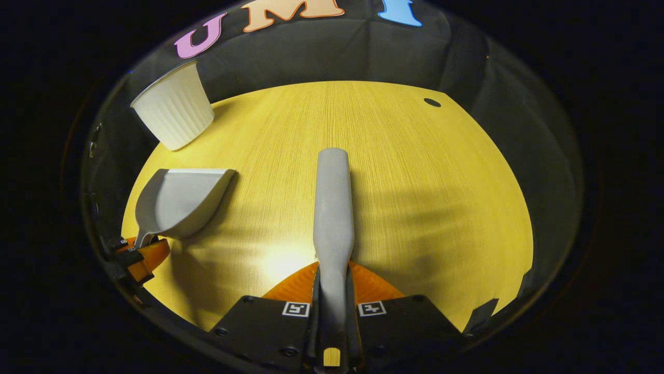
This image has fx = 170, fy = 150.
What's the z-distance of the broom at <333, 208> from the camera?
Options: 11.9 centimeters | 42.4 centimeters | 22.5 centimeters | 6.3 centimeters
11.9 centimeters

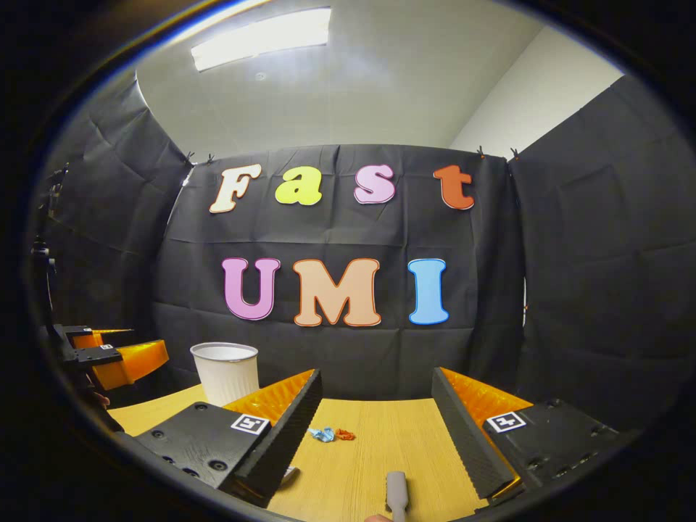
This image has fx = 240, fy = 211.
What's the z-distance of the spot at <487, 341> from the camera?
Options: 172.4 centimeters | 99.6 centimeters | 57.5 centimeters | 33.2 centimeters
99.6 centimeters

